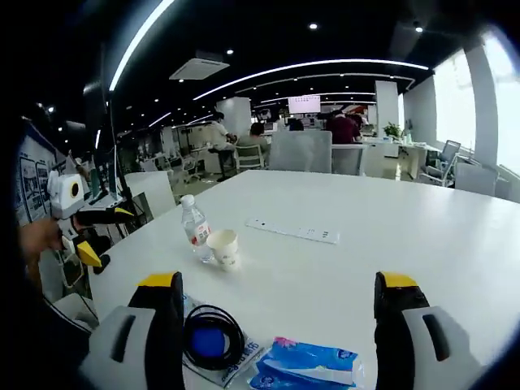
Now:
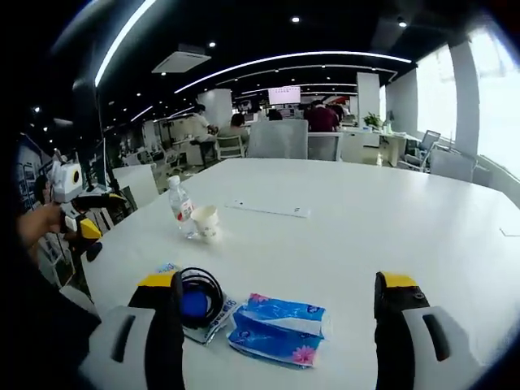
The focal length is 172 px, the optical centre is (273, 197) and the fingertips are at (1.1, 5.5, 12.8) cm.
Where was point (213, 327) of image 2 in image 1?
[232, 372]
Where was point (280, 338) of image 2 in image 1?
[308, 385]
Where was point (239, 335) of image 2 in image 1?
[261, 381]
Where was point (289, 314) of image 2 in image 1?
[319, 362]
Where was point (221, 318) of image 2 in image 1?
[241, 362]
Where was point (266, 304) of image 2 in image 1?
[293, 349]
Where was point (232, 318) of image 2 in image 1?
[255, 366]
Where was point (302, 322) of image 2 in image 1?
[334, 372]
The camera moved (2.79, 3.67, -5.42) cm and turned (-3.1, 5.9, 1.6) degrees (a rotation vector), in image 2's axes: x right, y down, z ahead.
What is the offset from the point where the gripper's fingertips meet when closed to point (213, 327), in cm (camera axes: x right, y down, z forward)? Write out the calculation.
Match in image 1: (232, 372)
Lens distortion: too large to triangulate
Depth by eye ≈ 20.9 cm
Right of the camera ≈ -10.0 cm
Down from the camera ≈ 21.5 cm
From the fingertips = (right, down, depth) − fingertips = (-10.0, 21.5, 20.9) − (1.1, 5.5, 12.8) = (-11.1, 16.0, 8.1) cm
If I closed now, would that point be between the fingertips? no
